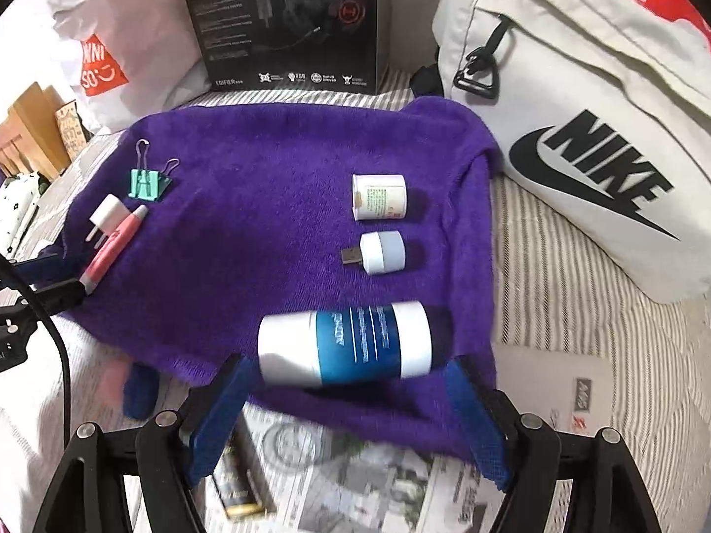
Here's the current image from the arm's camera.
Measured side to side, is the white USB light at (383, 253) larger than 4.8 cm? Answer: no
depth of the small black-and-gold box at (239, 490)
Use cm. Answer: 12.0 cm
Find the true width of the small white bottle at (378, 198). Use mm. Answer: 33 mm
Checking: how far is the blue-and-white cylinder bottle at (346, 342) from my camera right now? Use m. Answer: 0.125 m
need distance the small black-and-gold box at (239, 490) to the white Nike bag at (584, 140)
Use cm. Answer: 28.9 cm
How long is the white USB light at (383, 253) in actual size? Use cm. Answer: 3.6 cm
